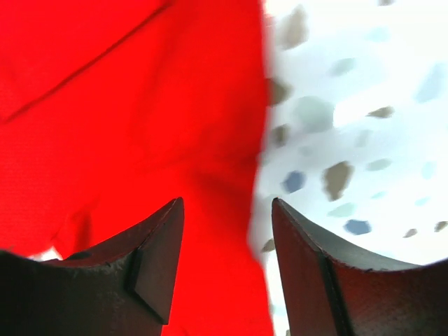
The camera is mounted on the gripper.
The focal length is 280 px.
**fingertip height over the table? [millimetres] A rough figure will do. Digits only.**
35

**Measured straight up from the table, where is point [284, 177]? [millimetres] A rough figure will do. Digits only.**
0

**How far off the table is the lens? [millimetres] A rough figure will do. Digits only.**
159

